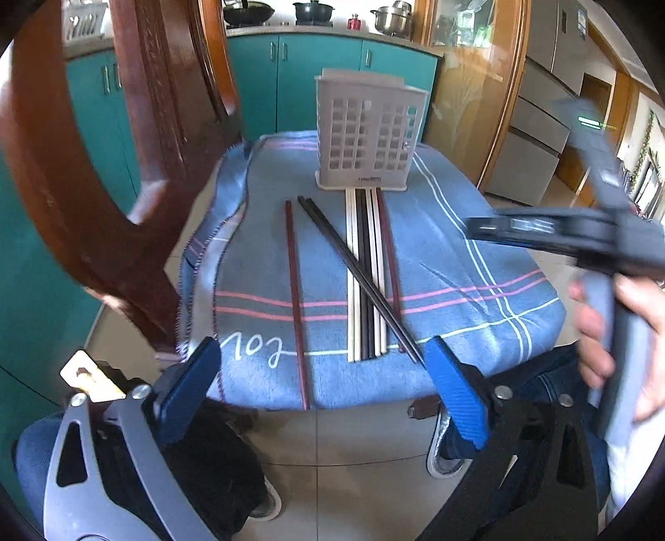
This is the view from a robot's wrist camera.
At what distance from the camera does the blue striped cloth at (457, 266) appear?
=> 9.9 inches
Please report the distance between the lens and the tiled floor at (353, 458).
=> 17.4 inches
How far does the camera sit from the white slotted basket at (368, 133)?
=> 11.5 inches
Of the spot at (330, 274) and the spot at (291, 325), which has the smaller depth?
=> The spot at (291, 325)
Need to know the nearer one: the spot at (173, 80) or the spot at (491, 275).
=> The spot at (173, 80)
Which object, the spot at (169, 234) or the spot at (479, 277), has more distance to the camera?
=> The spot at (479, 277)
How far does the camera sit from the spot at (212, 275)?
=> 8.5 inches
